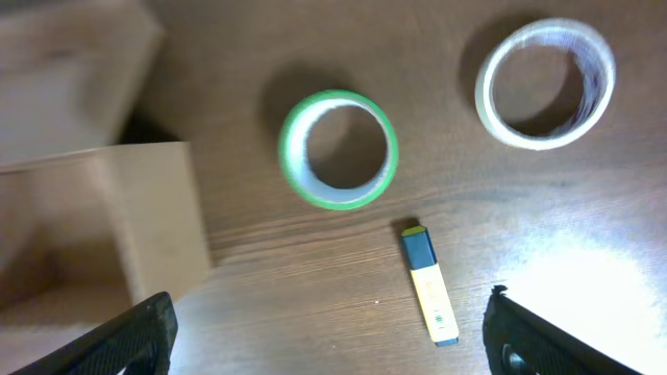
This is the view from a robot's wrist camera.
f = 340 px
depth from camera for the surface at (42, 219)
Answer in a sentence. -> It's roughly 36.1 centimeters from the lens.
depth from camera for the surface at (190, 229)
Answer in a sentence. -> It's roughly 31.9 centimeters from the lens.
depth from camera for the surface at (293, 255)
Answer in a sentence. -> It's roughly 32.9 centimeters from the lens.
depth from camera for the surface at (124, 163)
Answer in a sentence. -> It's roughly 24.9 centimeters from the lens.
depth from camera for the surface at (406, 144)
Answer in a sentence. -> It's roughly 29.5 centimeters from the lens.
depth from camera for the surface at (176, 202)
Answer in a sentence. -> It's roughly 30.6 centimeters from the lens.
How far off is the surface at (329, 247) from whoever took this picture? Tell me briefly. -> 32.3 centimeters.
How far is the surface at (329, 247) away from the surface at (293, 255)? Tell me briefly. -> About 3.7 centimeters apart.
